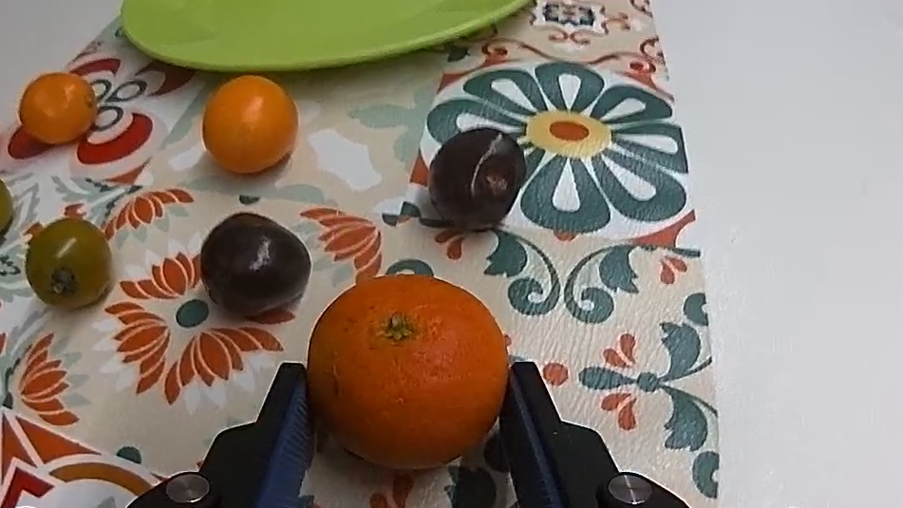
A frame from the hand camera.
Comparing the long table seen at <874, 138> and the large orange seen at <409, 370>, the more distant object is the long table.
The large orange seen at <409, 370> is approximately 0.04 m in width.
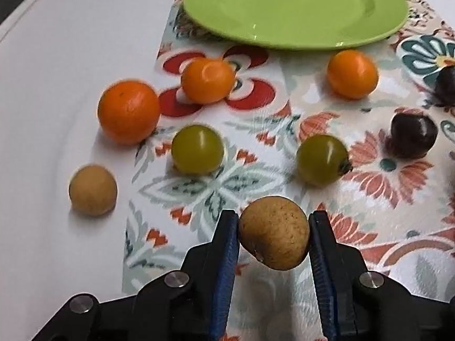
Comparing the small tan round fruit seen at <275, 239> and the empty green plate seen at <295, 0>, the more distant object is the empty green plate.
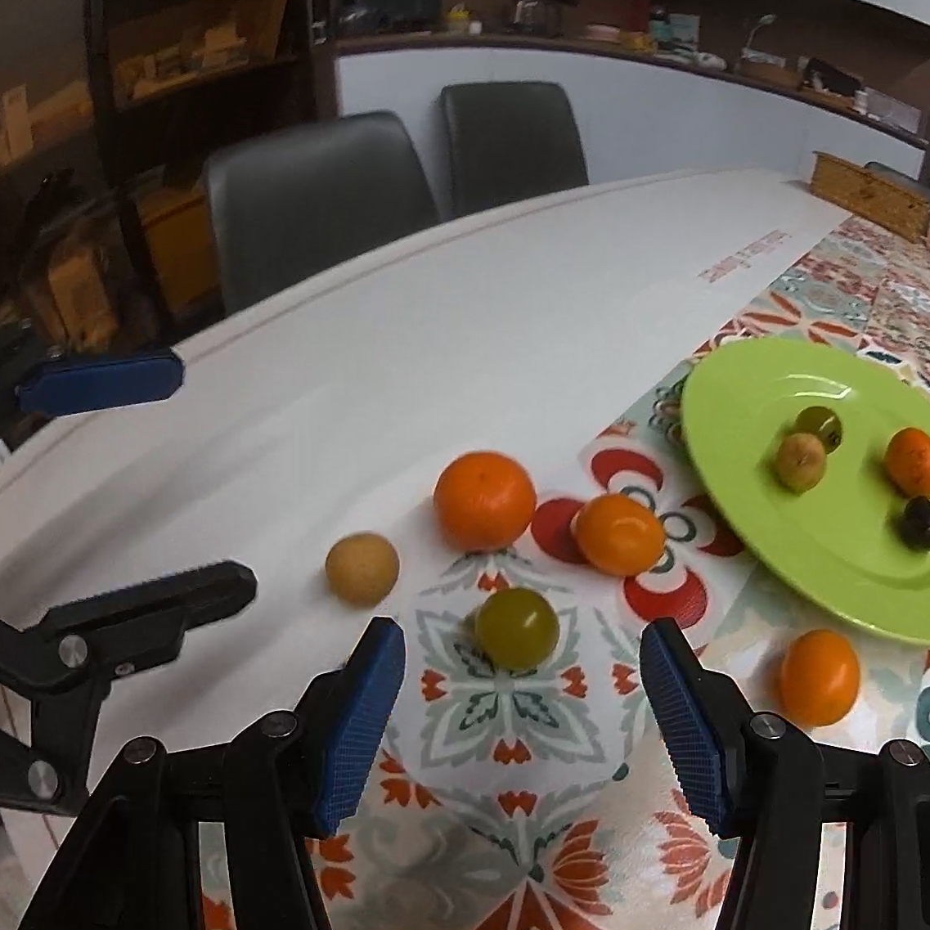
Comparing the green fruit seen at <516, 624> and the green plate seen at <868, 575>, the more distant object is the green plate.
